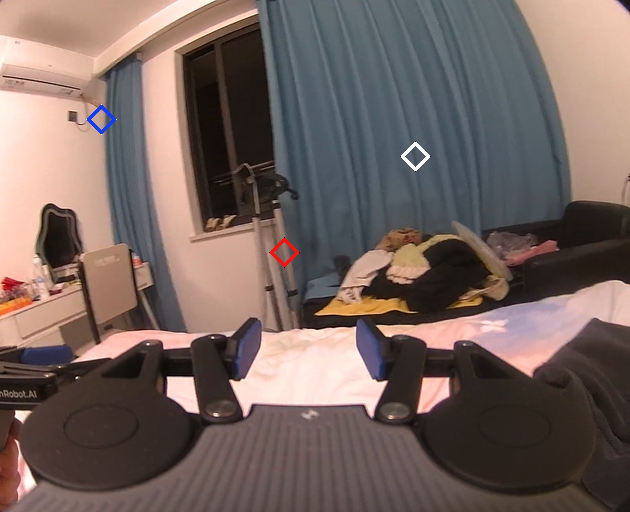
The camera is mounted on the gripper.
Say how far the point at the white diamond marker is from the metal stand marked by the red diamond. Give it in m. 0.85
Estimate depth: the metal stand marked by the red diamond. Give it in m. 1.36
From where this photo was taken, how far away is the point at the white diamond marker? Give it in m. 1.44
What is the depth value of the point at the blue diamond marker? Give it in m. 1.76
